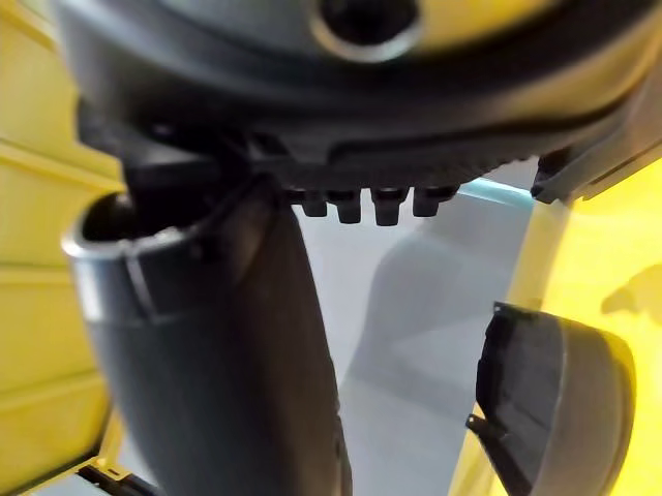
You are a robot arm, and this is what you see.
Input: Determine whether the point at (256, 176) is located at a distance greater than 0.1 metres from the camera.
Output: nope
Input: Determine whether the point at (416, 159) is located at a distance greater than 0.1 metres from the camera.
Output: nope
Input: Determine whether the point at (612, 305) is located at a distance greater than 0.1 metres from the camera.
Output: yep
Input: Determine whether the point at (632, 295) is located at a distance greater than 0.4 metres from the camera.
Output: nope
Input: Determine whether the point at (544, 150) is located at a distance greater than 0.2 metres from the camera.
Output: nope
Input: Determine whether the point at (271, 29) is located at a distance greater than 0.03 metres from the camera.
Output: yep
